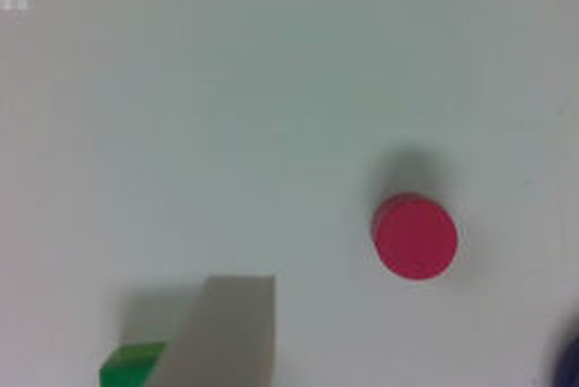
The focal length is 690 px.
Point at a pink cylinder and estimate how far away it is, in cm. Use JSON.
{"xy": [415, 238], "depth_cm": 29.5}
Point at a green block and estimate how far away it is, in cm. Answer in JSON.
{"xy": [132, 365], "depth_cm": 29.8}
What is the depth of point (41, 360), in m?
0.32
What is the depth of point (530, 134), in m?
0.32
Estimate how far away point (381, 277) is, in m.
0.32
